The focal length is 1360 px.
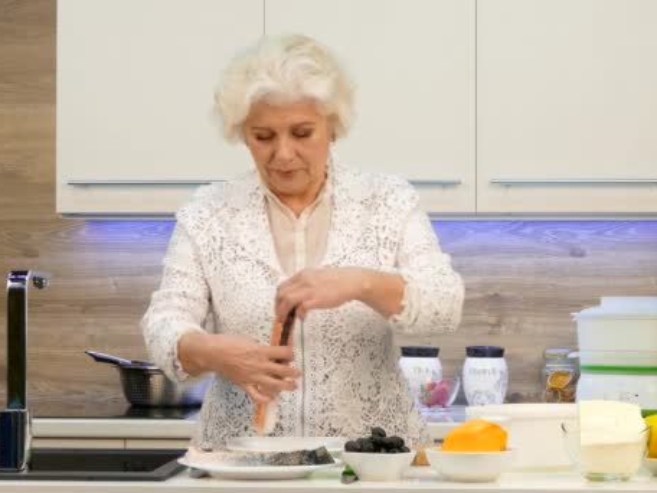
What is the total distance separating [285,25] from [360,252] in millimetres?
1206

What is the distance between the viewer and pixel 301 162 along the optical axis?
2.53m

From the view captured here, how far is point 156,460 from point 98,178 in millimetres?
1436

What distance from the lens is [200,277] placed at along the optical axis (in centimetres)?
259

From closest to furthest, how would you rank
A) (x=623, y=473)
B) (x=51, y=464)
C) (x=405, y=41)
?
1. (x=623, y=473)
2. (x=51, y=464)
3. (x=405, y=41)

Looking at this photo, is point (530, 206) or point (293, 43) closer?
point (293, 43)

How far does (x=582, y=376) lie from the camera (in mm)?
3587

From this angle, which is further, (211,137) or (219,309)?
(211,137)

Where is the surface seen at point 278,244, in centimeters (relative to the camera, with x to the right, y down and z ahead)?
(-10, 0, 264)

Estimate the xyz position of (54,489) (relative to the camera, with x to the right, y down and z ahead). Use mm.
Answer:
(-395, 349, 1956)

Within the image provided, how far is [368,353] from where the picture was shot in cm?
259

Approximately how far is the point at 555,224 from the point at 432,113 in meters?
0.60

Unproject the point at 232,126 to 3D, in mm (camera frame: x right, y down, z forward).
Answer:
(-179, -225, 2544)

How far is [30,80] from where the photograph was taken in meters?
4.03

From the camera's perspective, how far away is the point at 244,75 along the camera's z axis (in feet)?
8.22

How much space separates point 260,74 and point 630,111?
1402mm

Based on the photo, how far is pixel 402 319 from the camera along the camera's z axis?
232 centimetres

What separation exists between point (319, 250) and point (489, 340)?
1426mm

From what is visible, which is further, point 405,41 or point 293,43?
point 405,41

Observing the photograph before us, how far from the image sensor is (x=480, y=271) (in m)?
3.94

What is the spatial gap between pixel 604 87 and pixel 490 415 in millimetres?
1663

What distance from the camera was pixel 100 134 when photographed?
3632 mm

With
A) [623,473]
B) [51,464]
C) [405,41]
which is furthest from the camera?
[405,41]
